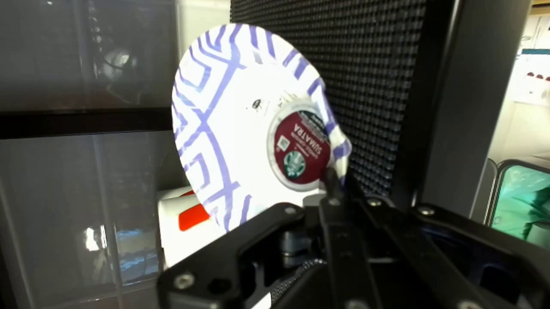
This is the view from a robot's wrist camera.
Q1. distance camera the spot at column 144, row 259
I need it in millimetres.
A1. Looking through the camera, the spot at column 144, row 259 is about 470 millimetres away.

Q2. How far is the spot at column 376, row 166 to the spot at column 144, row 259 in millimetres?
A2. The direct distance between the spot at column 376, row 166 and the spot at column 144, row 259 works out to 413 millimetres.

Q3. How far away from the viewer does the spot at column 376, row 166 sit in millimetres?
A3. Measured from the camera, the spot at column 376, row 166 is 178 millimetres away.

